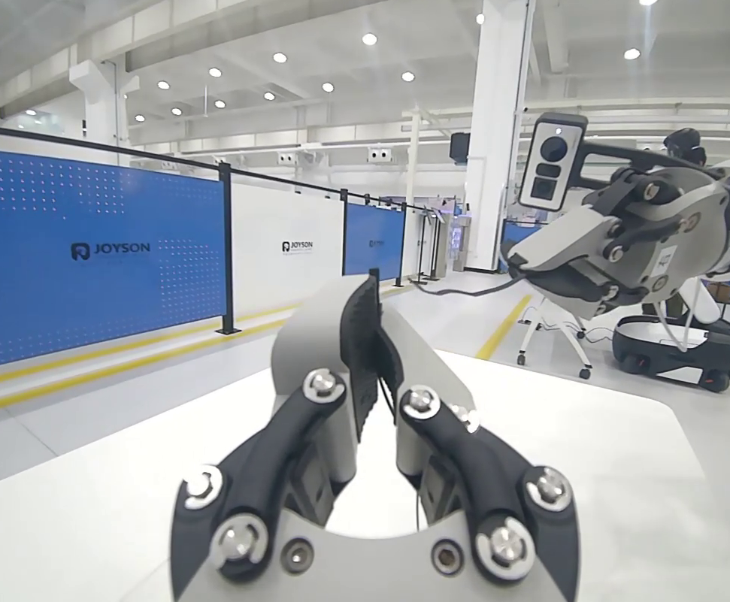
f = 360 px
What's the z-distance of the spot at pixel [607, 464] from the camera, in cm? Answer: 38.2
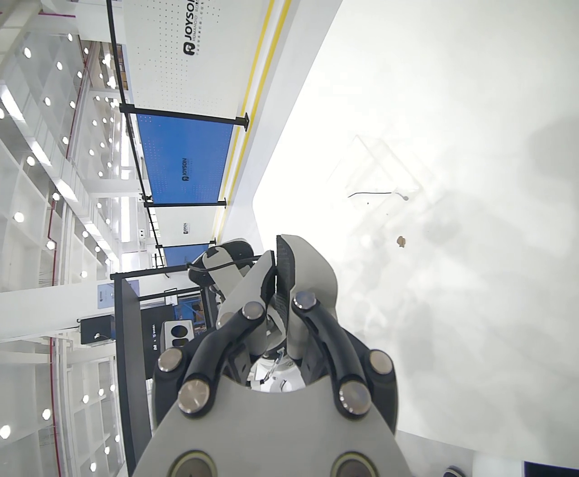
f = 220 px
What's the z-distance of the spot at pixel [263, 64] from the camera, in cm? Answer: 153.6
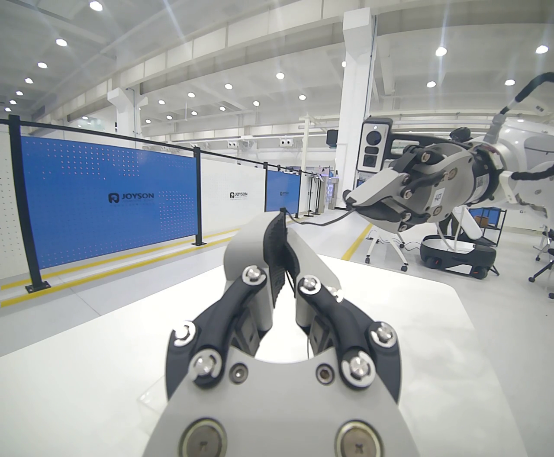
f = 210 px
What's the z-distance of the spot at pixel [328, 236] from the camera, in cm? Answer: 318.4
